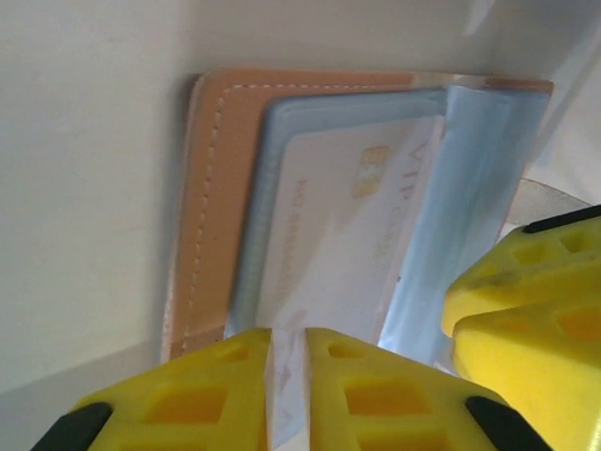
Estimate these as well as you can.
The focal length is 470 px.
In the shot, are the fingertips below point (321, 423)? no
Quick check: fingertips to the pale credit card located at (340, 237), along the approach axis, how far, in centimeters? 2.4
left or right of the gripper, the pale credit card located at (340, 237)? right
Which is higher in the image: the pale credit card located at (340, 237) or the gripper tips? the pale credit card located at (340, 237)
